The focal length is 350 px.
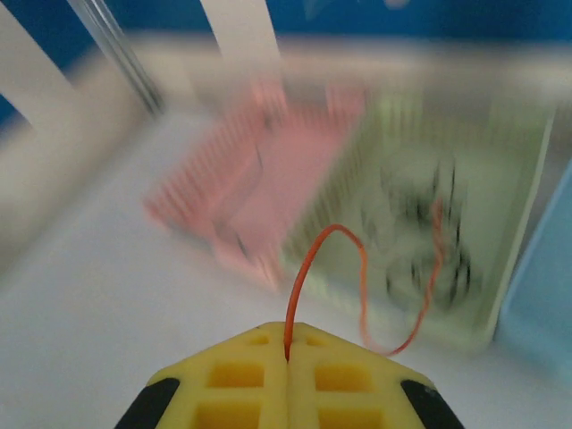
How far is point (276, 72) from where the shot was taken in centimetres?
59.9

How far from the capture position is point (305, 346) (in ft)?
0.25

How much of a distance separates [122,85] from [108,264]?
1.447 feet

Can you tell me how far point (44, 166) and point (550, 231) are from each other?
2.725 ft

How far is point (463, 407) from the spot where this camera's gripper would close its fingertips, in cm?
31.7

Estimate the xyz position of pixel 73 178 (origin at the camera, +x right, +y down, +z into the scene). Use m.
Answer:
(-0.445, -0.077, 0.736)

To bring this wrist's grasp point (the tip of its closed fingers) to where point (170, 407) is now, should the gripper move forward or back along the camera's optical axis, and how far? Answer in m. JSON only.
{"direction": "back", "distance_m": 0.038}

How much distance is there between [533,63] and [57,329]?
704mm

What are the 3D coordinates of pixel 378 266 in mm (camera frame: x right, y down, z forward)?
(113, 63, 422)

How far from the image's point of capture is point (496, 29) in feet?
1.28

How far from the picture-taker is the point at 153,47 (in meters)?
0.70

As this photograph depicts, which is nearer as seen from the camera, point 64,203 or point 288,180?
point 288,180

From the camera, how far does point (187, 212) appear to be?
1.771 feet

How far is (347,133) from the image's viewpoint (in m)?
0.46

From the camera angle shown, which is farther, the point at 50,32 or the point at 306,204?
the point at 50,32

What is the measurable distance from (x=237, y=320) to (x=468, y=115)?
15.27 inches

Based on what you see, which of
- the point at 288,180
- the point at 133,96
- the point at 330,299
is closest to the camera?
the point at 330,299

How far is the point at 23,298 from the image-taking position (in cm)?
55.0

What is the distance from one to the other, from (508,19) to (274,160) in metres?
0.35

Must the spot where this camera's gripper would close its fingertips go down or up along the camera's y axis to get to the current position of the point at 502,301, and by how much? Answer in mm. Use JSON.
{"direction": "down", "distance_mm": 39}

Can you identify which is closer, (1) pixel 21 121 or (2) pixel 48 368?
(2) pixel 48 368

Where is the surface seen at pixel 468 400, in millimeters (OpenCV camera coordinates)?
(172, 174, 324)

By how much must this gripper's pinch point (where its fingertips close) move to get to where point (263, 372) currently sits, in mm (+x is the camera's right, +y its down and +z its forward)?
(-6, -2, -24)

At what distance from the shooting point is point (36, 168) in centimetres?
67.1

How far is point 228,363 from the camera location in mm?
71

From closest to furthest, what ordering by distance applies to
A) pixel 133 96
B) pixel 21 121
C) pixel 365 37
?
1. pixel 365 37
2. pixel 21 121
3. pixel 133 96

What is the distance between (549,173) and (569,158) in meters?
0.04
